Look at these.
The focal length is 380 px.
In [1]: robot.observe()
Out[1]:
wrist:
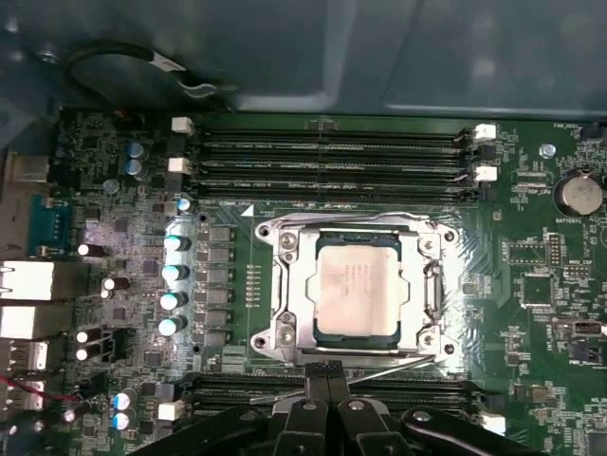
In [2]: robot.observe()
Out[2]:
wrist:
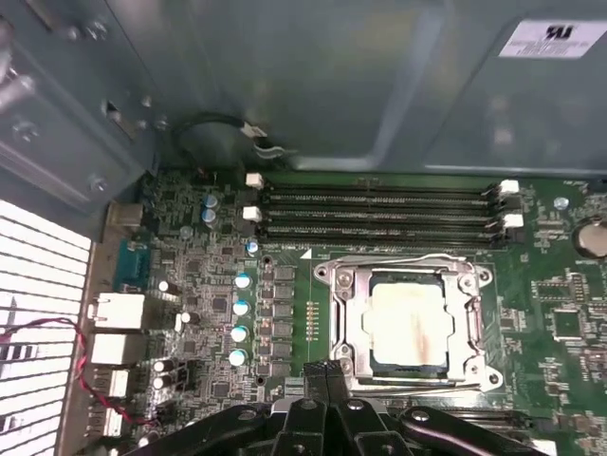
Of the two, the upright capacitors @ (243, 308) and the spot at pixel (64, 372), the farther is the upright capacitors @ (243, 308).
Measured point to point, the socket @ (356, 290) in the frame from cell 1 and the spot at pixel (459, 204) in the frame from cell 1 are 0.07 metres apart.
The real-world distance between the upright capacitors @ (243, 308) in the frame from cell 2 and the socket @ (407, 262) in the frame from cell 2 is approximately 0.10 metres.
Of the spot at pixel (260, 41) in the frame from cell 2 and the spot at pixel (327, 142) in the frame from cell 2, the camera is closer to the spot at pixel (260, 41) in the frame from cell 2.
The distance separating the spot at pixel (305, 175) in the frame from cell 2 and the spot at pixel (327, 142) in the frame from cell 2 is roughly 0.03 metres.
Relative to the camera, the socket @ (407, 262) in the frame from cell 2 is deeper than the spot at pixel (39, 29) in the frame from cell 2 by 0.11 metres.
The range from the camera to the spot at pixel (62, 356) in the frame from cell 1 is 0.19 metres.
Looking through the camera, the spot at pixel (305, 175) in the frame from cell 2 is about 0.23 metres away.
